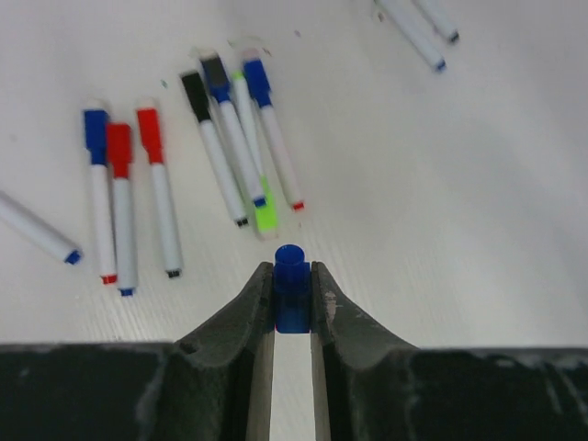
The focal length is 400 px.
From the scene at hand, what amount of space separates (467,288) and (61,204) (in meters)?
0.28

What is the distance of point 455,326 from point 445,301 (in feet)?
0.06

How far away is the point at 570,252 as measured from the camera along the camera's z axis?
30.4 cm

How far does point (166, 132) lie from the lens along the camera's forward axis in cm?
25.9

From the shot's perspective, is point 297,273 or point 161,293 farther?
point 161,293

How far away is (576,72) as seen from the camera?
32.0 centimetres

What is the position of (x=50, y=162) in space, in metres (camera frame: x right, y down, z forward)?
(-0.150, -0.036, 0.245)

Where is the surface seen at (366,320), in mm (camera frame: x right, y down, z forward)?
(17, 23, 91)

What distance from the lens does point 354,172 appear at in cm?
27.9

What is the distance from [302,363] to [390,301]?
0.240 ft

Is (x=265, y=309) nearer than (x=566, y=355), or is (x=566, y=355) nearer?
(x=566, y=355)

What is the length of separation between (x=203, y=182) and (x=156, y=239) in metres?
0.05

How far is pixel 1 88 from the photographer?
0.800ft

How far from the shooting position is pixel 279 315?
12.9cm

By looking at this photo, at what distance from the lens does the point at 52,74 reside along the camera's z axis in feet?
0.82

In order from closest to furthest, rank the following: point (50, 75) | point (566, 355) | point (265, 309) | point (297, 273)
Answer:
point (566, 355) → point (265, 309) → point (297, 273) → point (50, 75)

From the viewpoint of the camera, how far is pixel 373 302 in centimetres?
27.3

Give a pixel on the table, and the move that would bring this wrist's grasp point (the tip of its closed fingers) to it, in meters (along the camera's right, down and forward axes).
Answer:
(500, 184), offset (0.157, -0.047, 0.149)
